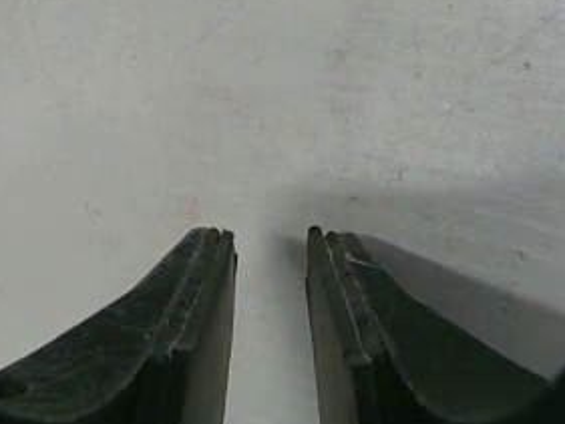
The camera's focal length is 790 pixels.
Question: Can you tell how far the spot at [453, 354] is from the camera? Give it in cm. A rough figure will do.
Answer: 9

Question: closer one? the spot at [173, 418] / the spot at [401, 133]
Answer: spot at [173, 418]

Question: Could you check which is nearer to the camera, the spot at [61, 270] or the spot at [240, 408]?
Answer: spot at [240, 408]

Question: How far from the camera would you say the spot at [495, 43] is? Give it in cm. A rough figure will do.
Answer: 13

Question: Could you estimate how far the spot at [21, 286] is from the camera? Give it in cm. A rough figure will do.
Answer: 22

Question: How far is the spot at [21, 286] away from the spot at [173, 418]? Give it in cm. A rough figure will do.
Answer: 15

Question: Let me check the distance from the spot at [453, 354] to the spot at [401, 133]. Give it in cm. A rough figure will do.
Answer: 6

Question: Can you estimate how far the spot at [240, 408] is from the spot at [495, 43]? Give it in cm. A rough figure will do.
Answer: 9

